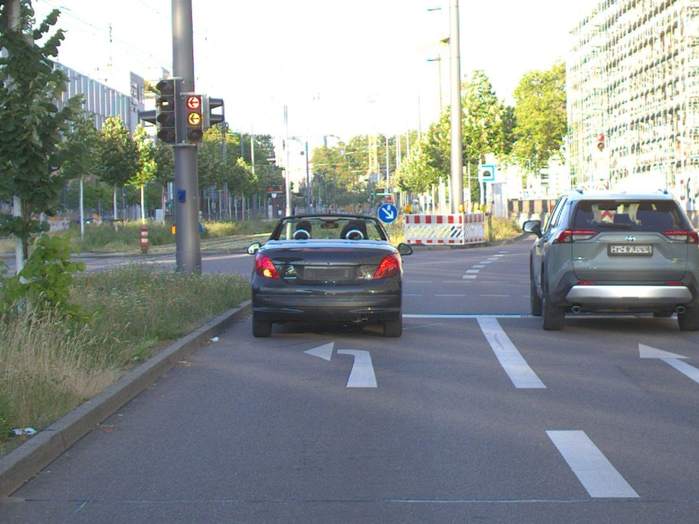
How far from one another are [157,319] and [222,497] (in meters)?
10.5

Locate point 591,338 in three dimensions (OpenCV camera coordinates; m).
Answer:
(2.72, 0.86, 22.04)

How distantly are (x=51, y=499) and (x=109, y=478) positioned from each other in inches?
25.8

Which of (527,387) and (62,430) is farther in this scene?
(527,387)

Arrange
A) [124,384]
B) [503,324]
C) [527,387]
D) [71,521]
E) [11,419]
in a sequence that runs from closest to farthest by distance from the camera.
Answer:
[71,521] → [11,419] → [124,384] → [527,387] → [503,324]

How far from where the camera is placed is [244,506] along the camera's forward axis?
9986mm

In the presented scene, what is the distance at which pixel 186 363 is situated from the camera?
17533 mm

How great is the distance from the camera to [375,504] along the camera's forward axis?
394 inches

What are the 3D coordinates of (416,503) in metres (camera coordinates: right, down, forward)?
(0.34, 1.23, 10.07)

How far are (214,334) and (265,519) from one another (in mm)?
11372

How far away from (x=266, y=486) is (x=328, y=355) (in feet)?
27.7

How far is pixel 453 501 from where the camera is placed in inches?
405

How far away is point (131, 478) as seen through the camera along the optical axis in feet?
36.0

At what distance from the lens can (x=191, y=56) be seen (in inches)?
1307

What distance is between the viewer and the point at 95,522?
31.1 feet

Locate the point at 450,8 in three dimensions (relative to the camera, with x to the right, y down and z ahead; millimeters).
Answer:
(3190, -7904, 61538)

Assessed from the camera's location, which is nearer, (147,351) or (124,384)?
(124,384)

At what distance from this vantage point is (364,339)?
21.8 metres

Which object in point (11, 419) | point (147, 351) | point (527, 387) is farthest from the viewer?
point (147, 351)

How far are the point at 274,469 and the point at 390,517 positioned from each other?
1.86 metres

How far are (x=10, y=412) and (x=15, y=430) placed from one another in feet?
0.94

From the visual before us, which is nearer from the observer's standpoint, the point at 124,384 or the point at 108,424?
the point at 108,424

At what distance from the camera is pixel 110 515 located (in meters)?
9.67
